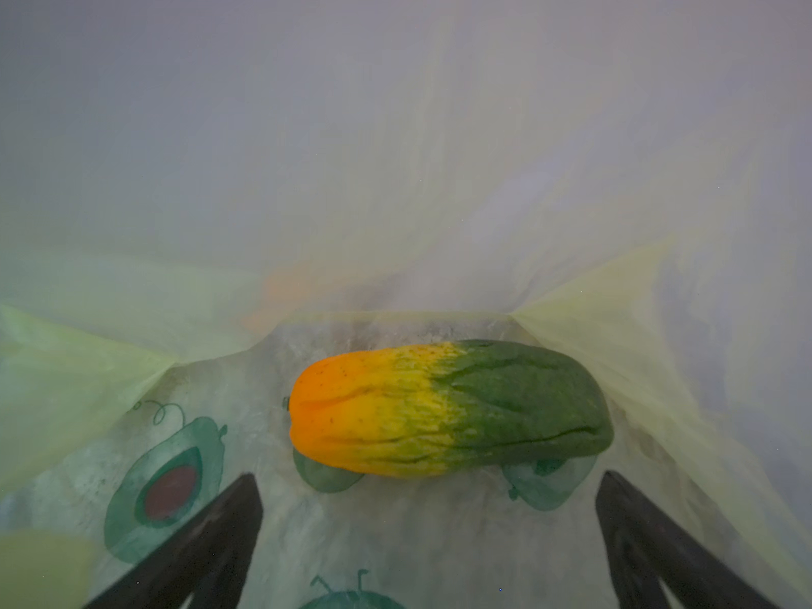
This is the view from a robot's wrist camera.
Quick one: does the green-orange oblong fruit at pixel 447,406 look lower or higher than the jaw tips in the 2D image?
In the 2D image, the green-orange oblong fruit at pixel 447,406 appears higher than the jaw tips.
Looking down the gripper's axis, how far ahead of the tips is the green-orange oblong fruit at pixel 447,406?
In the gripper's forward direction, the gap from the tips to the green-orange oblong fruit at pixel 447,406 measures 3.0 centimeters.
